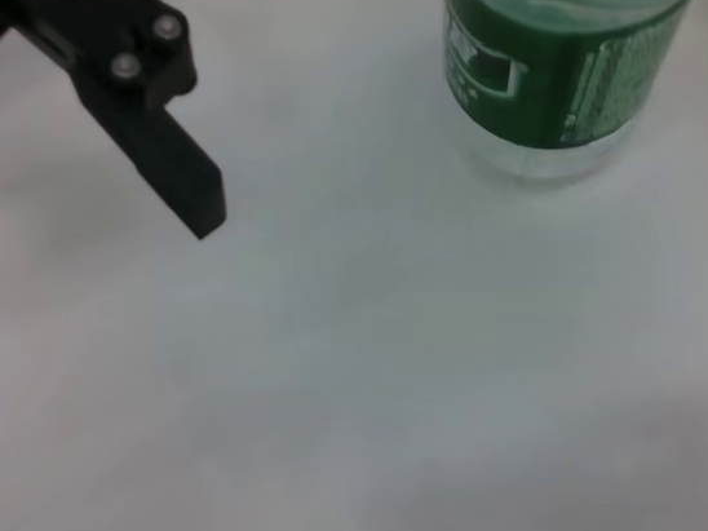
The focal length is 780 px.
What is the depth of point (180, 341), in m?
0.23
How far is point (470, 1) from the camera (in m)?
0.17
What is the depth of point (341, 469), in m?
0.21
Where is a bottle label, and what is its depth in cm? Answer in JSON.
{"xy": [569, 58], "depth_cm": 16.9}
